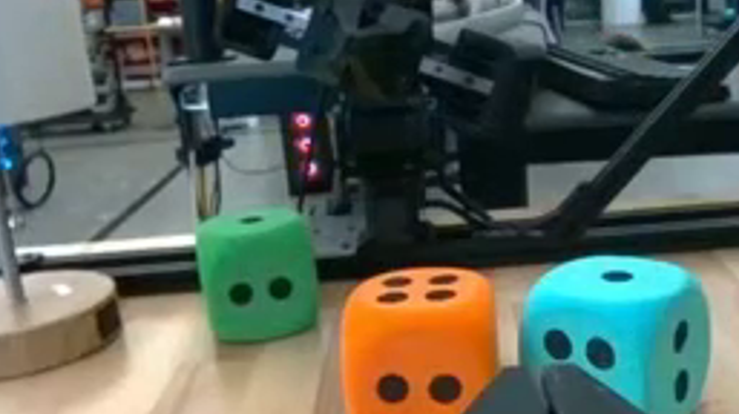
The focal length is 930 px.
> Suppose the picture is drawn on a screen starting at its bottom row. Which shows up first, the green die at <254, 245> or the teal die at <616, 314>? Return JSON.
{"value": "the teal die"}
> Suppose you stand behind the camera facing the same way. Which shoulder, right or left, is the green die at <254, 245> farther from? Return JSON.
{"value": "right"}
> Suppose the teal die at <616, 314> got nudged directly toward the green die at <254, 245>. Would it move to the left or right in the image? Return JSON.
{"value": "left"}
